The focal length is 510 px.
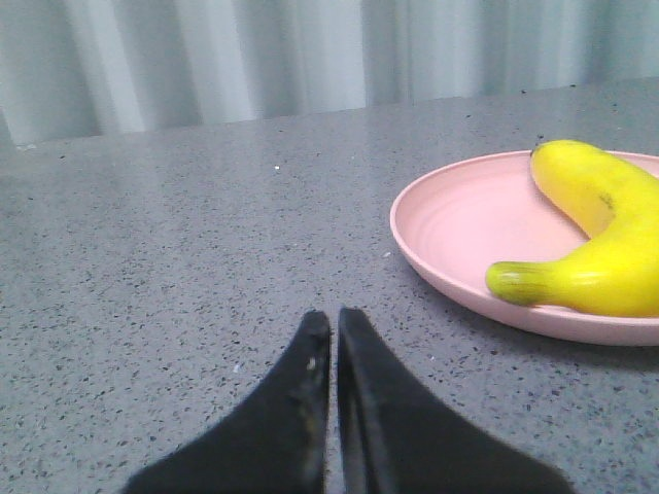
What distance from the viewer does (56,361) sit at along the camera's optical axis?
9.76 inches

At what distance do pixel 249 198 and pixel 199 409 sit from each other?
232mm

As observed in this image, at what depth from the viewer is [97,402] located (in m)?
0.220

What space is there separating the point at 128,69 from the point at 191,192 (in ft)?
0.974

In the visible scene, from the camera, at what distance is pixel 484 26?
63.1 centimetres

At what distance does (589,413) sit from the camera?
0.190 meters

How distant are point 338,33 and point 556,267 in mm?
508

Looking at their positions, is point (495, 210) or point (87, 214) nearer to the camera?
point (495, 210)

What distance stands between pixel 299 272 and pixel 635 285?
6.76 inches

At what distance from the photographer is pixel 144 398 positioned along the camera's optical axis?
21.9 centimetres

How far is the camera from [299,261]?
1.026ft

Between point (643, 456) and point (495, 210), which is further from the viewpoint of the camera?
point (495, 210)

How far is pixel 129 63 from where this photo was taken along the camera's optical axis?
0.643 meters

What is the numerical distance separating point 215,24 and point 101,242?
14.50 inches

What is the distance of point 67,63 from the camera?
2.092 ft

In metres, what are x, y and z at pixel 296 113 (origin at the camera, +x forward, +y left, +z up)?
(0.679, 0.046, 0.151)

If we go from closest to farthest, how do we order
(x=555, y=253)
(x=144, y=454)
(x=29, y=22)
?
(x=144, y=454)
(x=555, y=253)
(x=29, y=22)

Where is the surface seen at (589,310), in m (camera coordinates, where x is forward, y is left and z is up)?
(0.198, -0.100, -0.032)

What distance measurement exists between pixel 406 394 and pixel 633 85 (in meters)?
0.695

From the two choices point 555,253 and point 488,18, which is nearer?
point 555,253

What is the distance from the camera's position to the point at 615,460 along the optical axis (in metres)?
0.171

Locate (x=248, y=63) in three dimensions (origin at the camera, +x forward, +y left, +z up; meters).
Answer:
(0.649, 0.104, 0.208)

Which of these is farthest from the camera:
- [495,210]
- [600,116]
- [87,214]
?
[600,116]
